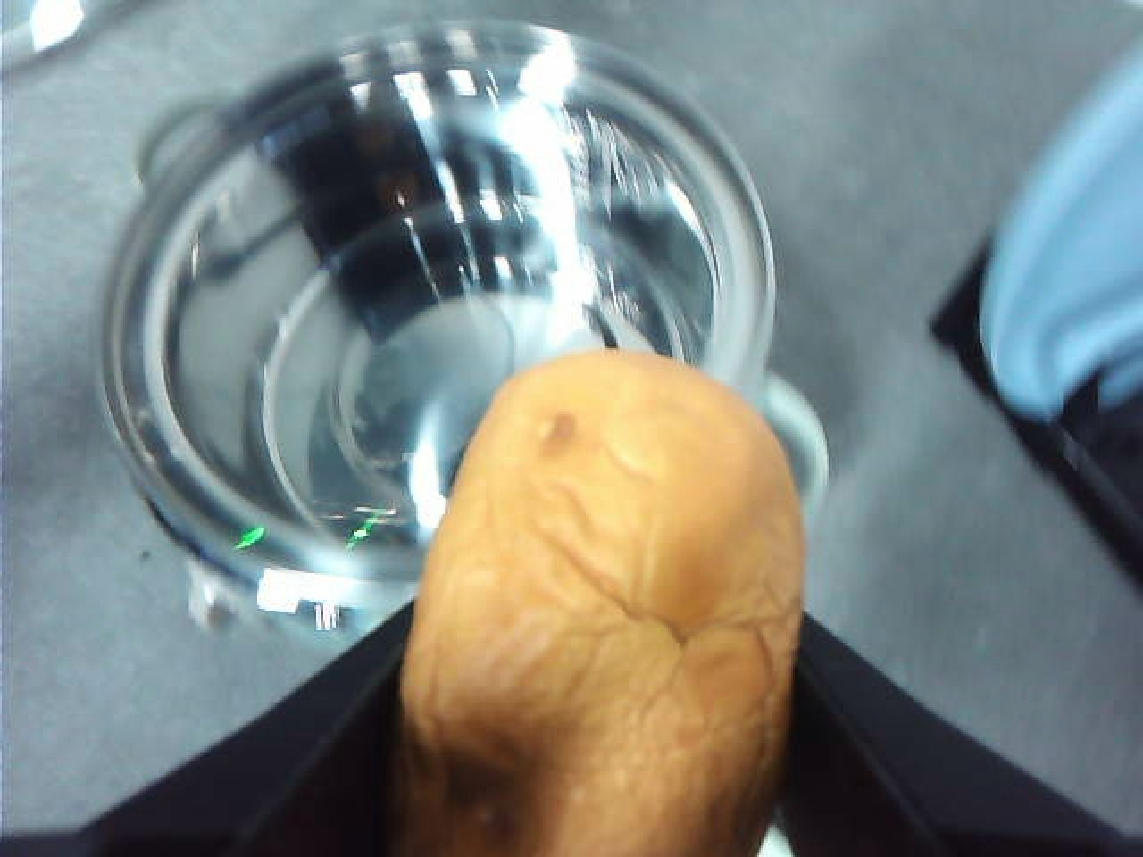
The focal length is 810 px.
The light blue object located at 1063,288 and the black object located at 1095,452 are 3.0 inches apart.
